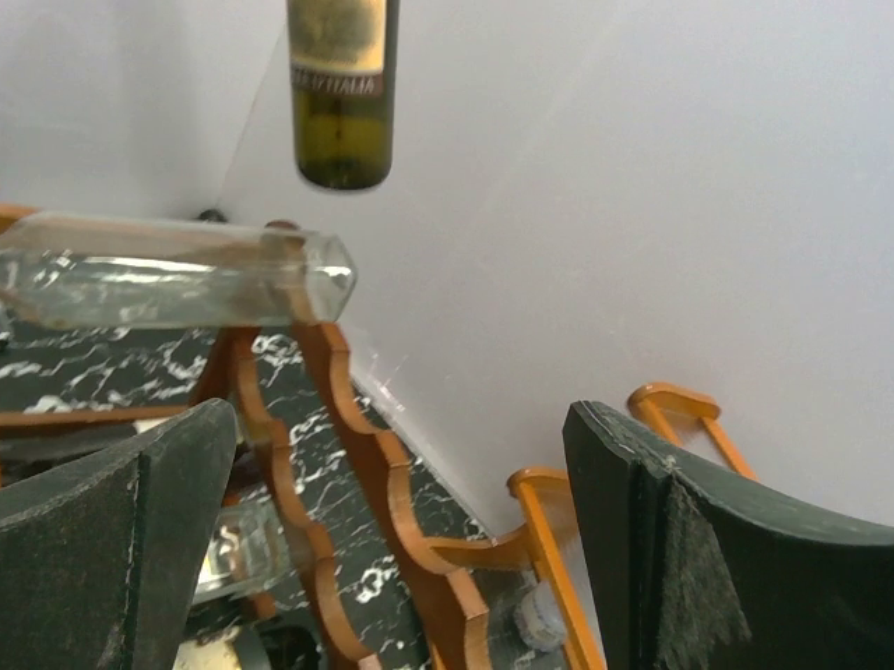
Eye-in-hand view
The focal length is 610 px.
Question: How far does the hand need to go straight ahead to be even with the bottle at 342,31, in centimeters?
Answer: 31.2 centimeters

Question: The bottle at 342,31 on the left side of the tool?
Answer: Yes

